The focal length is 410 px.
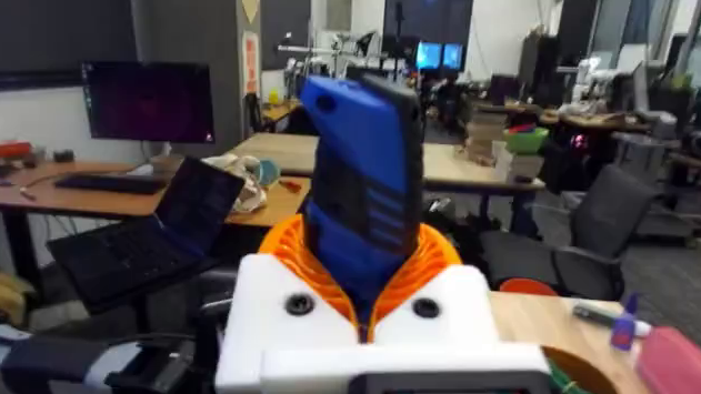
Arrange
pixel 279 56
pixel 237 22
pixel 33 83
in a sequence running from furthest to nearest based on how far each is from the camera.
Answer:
pixel 279 56 > pixel 237 22 > pixel 33 83

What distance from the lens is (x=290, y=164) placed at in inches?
84.47

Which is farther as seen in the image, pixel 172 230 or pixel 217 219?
pixel 172 230

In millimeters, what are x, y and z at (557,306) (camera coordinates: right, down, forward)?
(459, 245, 902)

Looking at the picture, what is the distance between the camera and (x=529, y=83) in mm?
5549

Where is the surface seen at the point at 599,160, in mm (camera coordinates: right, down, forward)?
(2431, -359, 3942)

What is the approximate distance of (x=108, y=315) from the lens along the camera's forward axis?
2069 millimetres

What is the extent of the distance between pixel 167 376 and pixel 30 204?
4.918 feet

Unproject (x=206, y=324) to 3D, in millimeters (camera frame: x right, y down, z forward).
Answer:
(-110, 97, 311)

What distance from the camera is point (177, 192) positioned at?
1.099 m

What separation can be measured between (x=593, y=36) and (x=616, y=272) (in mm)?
5201

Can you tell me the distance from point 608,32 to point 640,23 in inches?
18.98

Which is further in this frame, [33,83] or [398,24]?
[398,24]

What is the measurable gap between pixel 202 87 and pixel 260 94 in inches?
63.24

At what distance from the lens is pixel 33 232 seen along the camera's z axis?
2154 mm

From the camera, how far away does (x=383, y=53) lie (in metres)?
5.560

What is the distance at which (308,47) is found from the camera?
5.274m

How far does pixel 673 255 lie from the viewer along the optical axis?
289.1 cm

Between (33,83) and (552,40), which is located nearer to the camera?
(33,83)

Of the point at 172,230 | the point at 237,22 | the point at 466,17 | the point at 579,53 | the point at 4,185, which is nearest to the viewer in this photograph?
the point at 172,230

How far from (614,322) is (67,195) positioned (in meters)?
1.818

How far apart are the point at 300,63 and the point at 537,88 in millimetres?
3125

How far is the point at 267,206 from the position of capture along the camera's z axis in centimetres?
156.9
